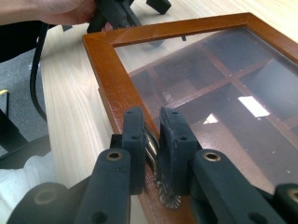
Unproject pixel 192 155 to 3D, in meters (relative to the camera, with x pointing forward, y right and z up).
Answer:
(0.081, 0.017, -0.017)

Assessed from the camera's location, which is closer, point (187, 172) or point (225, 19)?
point (187, 172)

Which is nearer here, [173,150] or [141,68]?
[173,150]

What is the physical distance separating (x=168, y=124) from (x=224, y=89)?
0.13 metres

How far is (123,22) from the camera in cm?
28.9

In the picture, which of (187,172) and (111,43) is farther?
(111,43)

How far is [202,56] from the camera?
0.23 m

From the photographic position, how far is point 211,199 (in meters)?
0.06

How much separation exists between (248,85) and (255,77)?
1.6cm

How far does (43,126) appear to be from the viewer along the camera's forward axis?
3.802 ft

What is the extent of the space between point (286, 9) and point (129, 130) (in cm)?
35.6

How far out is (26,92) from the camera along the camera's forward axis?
133.9 centimetres

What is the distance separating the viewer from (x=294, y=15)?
31.1cm

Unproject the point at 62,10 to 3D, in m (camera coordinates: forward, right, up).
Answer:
(0.291, -0.129, 0.151)

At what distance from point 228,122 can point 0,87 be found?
1.73m

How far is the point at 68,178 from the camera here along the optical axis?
23.6 cm

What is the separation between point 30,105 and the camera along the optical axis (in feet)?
4.16

